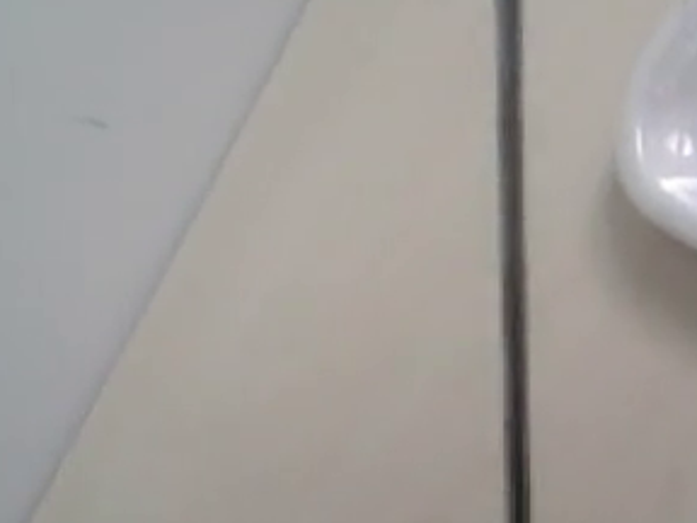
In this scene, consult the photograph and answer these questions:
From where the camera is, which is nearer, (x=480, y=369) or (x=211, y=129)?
(x=480, y=369)

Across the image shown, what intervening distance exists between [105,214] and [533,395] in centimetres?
16.7

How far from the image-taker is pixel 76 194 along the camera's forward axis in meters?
0.38

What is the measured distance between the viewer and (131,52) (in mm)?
368

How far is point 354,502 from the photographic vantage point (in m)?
0.30

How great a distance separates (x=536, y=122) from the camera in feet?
0.99

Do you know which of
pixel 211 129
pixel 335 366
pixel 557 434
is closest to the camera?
pixel 557 434

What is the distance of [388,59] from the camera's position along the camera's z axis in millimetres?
355

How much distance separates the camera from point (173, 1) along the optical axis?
370mm

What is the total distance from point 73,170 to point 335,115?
7.9cm

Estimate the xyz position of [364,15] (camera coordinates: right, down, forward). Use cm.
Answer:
(0.5, -7.5, 37.2)

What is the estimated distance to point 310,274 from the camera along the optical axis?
345 mm

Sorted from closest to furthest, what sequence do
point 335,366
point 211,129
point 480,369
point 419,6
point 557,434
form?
point 557,434, point 480,369, point 335,366, point 419,6, point 211,129

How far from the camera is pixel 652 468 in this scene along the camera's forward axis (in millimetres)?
240

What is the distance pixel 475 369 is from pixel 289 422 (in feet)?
0.21

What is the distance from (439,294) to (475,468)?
50 millimetres

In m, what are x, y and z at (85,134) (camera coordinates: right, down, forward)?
(-0.076, -0.037, 0.370)

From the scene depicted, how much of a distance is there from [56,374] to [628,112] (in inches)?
8.25

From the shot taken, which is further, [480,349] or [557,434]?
[480,349]

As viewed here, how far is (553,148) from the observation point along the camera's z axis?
29.4 centimetres

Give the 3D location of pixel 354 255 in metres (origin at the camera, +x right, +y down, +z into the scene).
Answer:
(0.002, -0.002, 0.334)

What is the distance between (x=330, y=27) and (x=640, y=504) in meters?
0.20

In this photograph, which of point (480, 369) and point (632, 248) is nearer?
point (632, 248)
